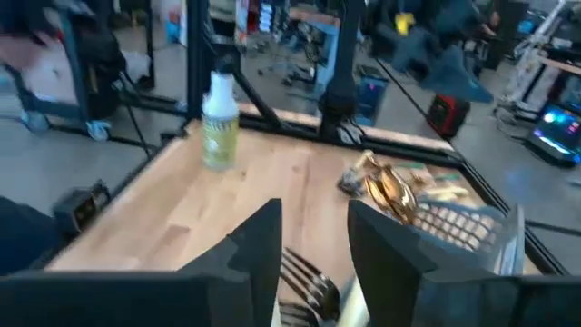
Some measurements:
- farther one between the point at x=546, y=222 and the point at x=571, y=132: point at x=571, y=132
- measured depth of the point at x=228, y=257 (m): 0.06
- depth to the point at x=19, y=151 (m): 1.66
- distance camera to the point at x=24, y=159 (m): 1.61
